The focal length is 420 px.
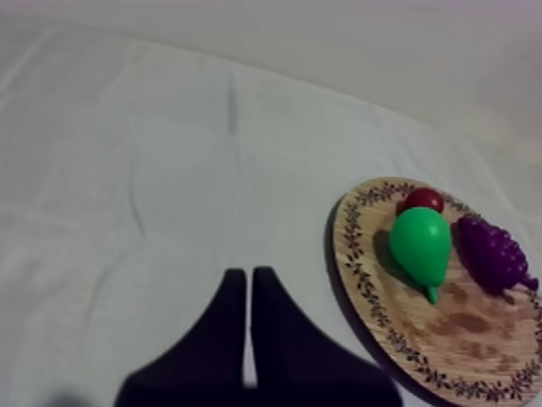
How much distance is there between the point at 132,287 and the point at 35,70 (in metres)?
0.354

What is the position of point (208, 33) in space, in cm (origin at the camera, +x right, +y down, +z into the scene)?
(-9.6, -26.8, 61.5)

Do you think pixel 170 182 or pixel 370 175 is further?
pixel 370 175

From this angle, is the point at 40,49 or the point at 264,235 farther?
the point at 40,49

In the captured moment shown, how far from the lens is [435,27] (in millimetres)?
608

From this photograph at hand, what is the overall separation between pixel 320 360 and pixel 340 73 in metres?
0.652

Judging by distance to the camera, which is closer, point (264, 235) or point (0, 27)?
point (264, 235)

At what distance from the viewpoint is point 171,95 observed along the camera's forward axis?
52.0 cm

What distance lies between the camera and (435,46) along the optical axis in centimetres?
63.2

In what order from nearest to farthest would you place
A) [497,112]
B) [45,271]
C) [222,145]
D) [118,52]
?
1. [45,271]
2. [222,145]
3. [118,52]
4. [497,112]

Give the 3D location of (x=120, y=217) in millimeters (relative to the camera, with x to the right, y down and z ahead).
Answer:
(-135, 12, 360)

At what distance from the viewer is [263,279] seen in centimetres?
11.7

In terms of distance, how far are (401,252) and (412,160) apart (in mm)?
256

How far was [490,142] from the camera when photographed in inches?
30.16

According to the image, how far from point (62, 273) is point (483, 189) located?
61.3 cm

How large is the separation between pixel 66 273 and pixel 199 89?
1.092 ft

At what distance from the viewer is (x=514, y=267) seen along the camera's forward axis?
400mm

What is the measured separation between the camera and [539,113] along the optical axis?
2.361 feet

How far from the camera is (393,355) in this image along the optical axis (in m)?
0.319

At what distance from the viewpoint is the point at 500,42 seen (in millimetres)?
619

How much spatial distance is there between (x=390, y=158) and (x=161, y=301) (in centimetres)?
39.7

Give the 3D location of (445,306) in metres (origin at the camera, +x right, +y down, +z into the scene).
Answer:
(0.176, 0.103, 0.385)

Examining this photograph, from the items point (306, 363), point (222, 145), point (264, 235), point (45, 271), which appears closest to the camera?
point (306, 363)
